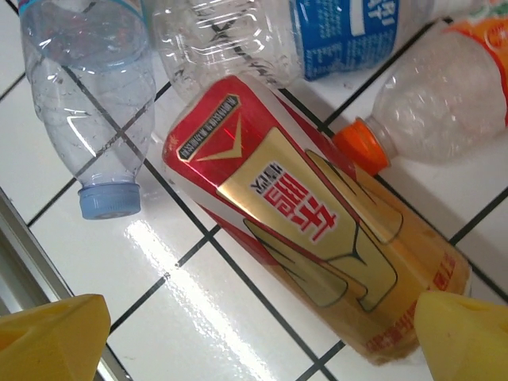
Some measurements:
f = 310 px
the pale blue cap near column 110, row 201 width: 2 cm
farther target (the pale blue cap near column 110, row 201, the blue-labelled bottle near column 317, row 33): the pale blue cap
